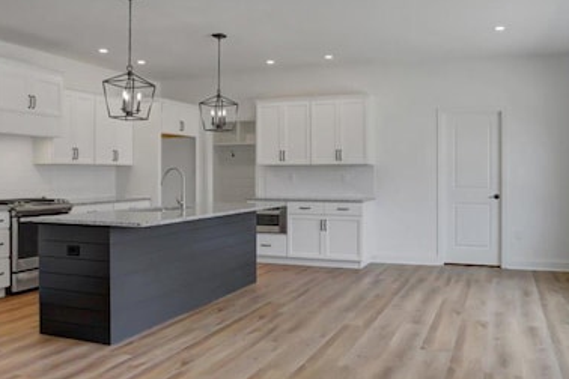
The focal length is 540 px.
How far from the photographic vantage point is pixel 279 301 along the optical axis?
5.10 m

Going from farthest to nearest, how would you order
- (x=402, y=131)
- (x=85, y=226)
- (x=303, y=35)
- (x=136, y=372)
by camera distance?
(x=402, y=131) → (x=303, y=35) → (x=85, y=226) → (x=136, y=372)

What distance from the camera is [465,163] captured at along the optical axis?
6.85m

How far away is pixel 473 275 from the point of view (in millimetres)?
6206

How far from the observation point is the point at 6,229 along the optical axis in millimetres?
5478

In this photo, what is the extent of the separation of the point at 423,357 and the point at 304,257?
3.60 metres

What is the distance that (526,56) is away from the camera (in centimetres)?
651

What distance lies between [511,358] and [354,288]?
7.73ft

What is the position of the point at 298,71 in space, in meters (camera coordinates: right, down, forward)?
(0.21, -1.68, 7.63)

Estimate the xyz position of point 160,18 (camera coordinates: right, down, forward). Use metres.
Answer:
(-1.15, -1.60, 5.12)

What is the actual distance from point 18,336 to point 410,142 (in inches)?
195

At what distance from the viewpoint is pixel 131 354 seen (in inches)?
145

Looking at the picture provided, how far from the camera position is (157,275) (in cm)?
433

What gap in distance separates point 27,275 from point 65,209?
777mm

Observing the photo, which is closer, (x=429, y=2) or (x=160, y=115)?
(x=429, y=2)

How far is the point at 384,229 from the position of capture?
23.7 ft

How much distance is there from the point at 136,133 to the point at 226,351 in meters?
4.57

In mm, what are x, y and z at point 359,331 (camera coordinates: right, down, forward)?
(576, 1090, 4104)

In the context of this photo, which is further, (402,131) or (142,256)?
(402,131)

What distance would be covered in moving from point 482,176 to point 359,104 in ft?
6.06

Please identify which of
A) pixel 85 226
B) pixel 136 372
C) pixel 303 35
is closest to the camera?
pixel 136 372

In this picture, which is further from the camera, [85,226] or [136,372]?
[85,226]

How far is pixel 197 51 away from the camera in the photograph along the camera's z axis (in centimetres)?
652
